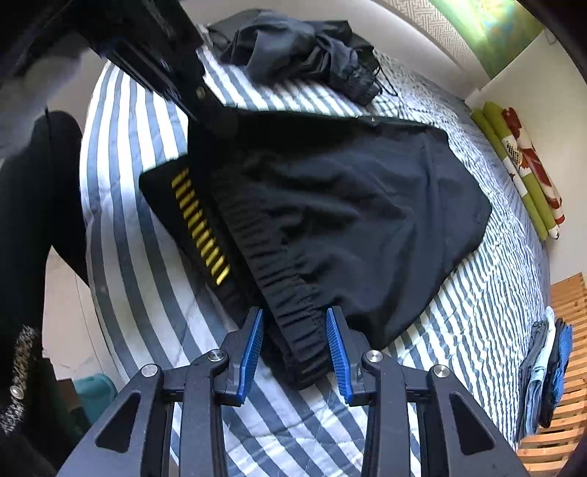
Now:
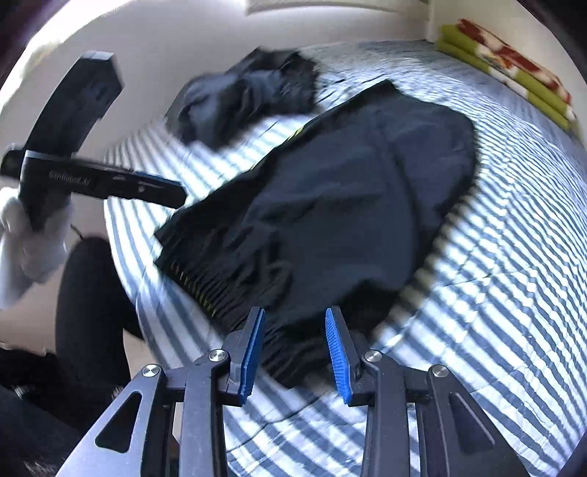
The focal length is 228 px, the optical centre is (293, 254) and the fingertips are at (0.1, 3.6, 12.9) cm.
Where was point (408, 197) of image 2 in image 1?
[443, 238]
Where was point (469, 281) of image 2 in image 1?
[449, 332]
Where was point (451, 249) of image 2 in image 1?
[444, 300]
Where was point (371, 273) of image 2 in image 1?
[388, 295]
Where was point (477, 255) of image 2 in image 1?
[459, 313]
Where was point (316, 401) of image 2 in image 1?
[310, 417]
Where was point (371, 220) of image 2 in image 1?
[406, 241]
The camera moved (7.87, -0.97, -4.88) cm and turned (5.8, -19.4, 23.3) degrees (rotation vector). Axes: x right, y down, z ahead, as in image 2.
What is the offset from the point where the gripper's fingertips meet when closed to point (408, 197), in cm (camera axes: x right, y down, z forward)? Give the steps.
In image 1: (443, 238)
Lens distortion: too large to triangulate
Depth ≈ 19.3 cm
Right of the camera ≈ 11.0 cm
Down from the camera ≈ -5.5 cm
Offset = (right, down, depth) - fingertips = (11.0, -5.5, 19.3) - (0.1, 3.6, 12.9) = (10.9, -9.1, 6.4) cm
Between the fingers? no
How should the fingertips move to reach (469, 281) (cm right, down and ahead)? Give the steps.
In image 1: (449, 332)
Lens distortion: too large to triangulate
Depth ≈ 16.4 cm
Right of the camera ≈ 16.4 cm
Down from the camera ≈ 2.5 cm
Offset = (right, down, depth) - fingertips = (16.4, 2.5, 16.4) - (0.1, 3.6, 12.9) = (16.3, -1.1, 3.5) cm
Between the fingers? no
